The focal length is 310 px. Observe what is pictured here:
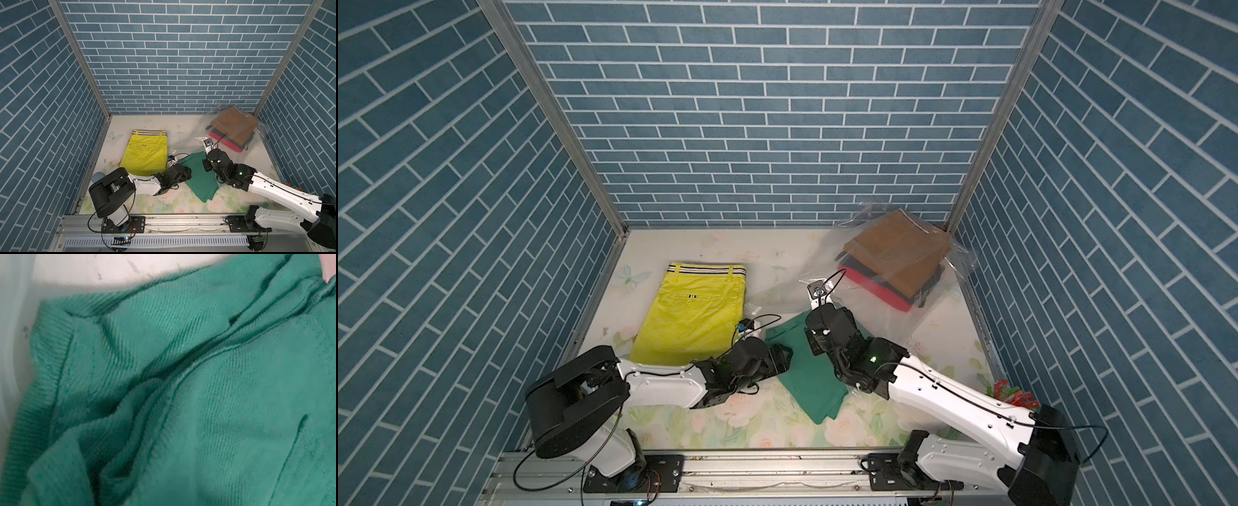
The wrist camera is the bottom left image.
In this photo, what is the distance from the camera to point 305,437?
6.99 inches

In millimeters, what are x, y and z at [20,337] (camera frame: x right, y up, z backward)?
(-51, 13, -107)

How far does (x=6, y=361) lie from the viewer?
0.103 metres

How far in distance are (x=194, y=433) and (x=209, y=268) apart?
0.288 ft

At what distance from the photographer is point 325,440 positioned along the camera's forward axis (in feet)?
0.633

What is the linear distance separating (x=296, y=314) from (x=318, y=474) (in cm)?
9.6

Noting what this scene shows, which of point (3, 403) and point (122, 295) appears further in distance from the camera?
point (122, 295)

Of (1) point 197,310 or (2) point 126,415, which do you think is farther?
(1) point 197,310

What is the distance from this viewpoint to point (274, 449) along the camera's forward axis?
15.6cm

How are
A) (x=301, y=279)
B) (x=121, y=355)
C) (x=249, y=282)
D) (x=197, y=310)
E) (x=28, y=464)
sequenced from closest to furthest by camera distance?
1. (x=28, y=464)
2. (x=121, y=355)
3. (x=197, y=310)
4. (x=249, y=282)
5. (x=301, y=279)

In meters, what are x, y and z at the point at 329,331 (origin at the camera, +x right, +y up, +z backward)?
(0.111, 0.030, -0.215)

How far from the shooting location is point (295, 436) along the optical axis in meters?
0.171

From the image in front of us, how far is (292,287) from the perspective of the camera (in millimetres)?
212

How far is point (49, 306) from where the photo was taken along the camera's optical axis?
110 mm

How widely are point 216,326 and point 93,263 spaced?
0.209ft

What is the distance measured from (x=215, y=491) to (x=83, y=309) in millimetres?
86

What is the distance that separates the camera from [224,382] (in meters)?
0.139

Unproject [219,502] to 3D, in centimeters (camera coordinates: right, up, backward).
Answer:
(2.1, -4.8, -12.5)

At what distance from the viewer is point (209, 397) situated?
13.1cm

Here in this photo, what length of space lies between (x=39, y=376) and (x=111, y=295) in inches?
1.78

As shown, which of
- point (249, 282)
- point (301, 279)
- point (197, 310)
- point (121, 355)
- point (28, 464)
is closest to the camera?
point (28, 464)

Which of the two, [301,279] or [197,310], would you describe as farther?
[301,279]

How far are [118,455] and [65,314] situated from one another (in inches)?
1.99
